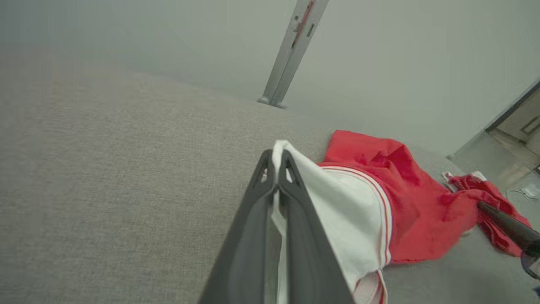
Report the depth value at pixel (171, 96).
Around 0.31m
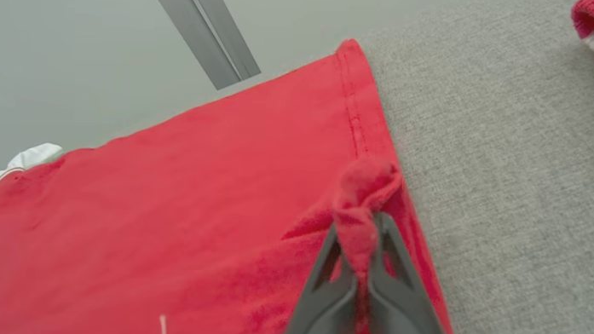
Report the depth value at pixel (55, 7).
Around 0.59m
